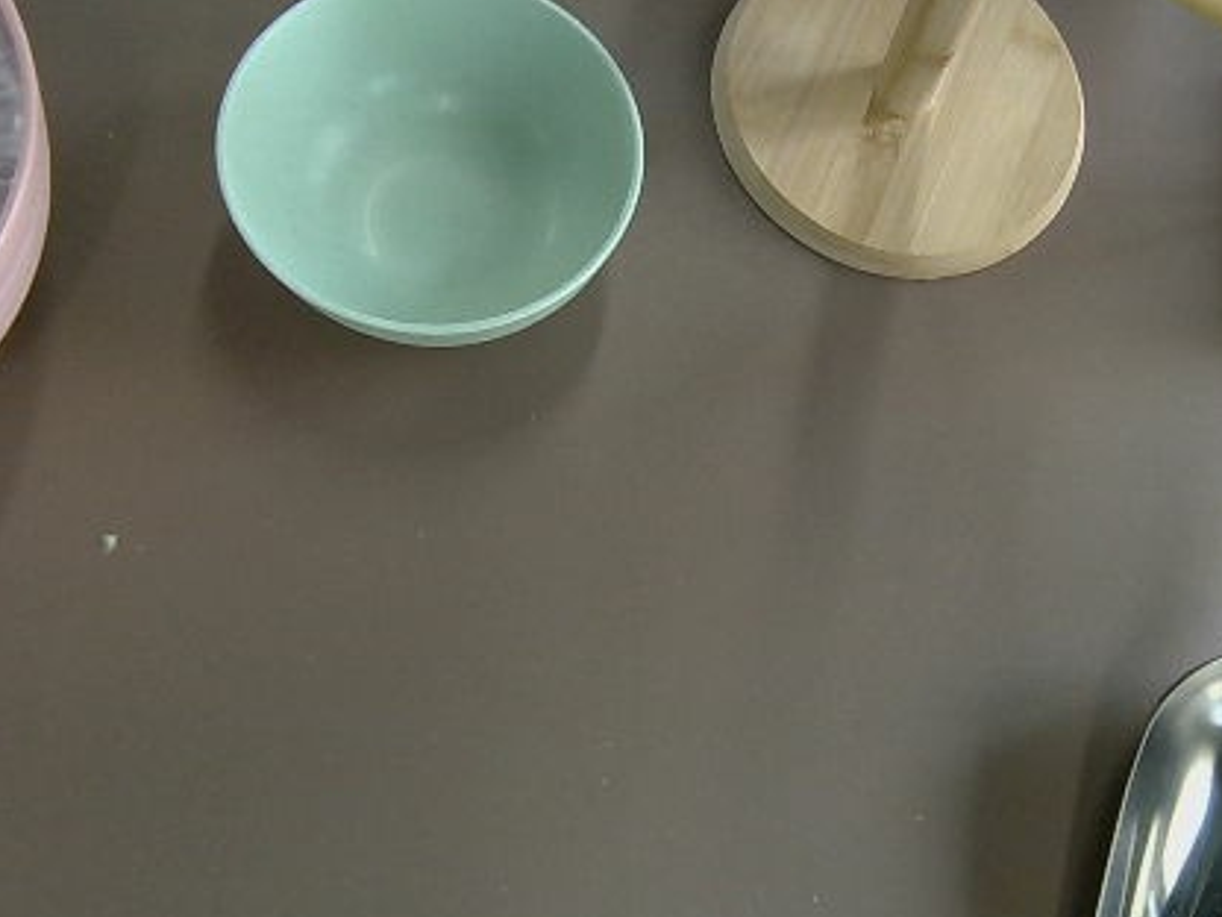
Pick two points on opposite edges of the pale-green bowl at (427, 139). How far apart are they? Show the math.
True size ≈ 13.5 cm
Opposite edges: (259, 38), (601, 266)
Apparent size = √((601 − 259)² + (266 − 38)²) = 411 px
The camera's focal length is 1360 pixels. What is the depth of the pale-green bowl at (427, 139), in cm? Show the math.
Depth = focal length × true size ÷ apparent size = 1360 × 13.5 ÷ 411 = 44.7 cm
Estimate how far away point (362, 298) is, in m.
0.450
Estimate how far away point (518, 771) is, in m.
0.437
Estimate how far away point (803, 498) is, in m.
0.484
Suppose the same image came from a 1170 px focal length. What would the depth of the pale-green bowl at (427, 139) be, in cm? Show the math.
Depth = focal length × true size ÷ apparent size = 1170 × 13.5 ÷ 411 = 38.4 cm
